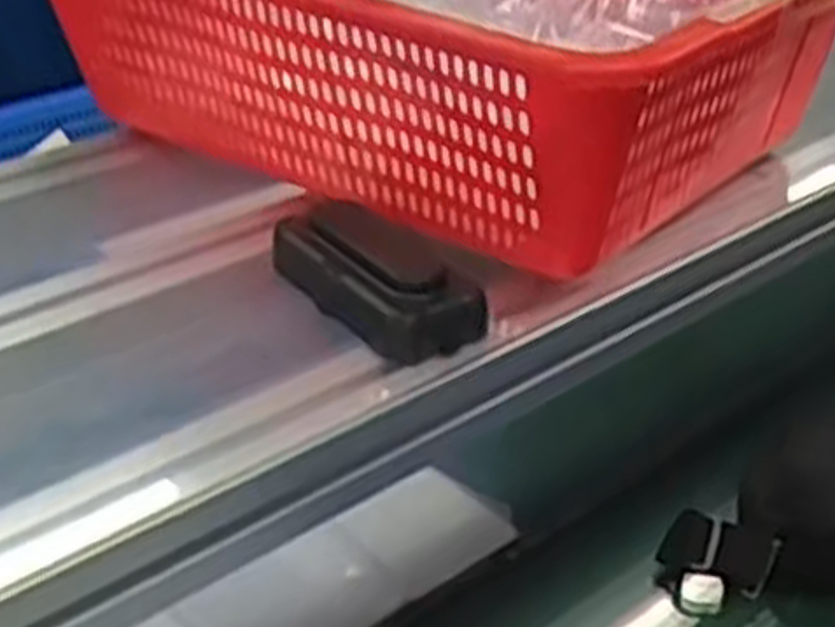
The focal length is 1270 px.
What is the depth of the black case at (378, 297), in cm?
54.0
